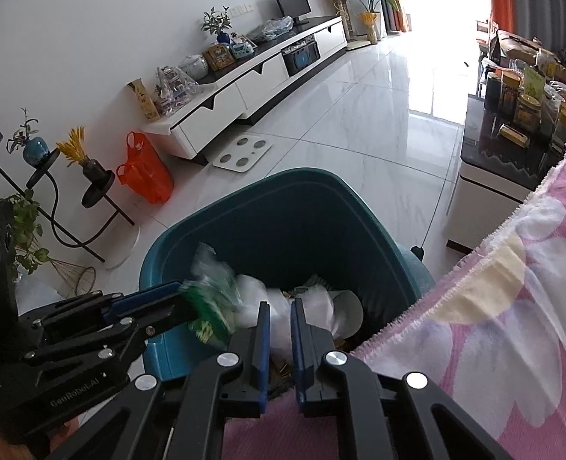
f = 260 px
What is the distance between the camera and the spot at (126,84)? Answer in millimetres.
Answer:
1113 mm
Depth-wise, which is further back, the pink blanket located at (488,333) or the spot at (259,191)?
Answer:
the spot at (259,191)
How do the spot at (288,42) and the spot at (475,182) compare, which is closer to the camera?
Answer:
the spot at (475,182)
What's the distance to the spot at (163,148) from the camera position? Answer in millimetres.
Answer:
1378 mm
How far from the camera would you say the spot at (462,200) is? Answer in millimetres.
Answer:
579 mm
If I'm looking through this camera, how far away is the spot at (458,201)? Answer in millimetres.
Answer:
594 mm
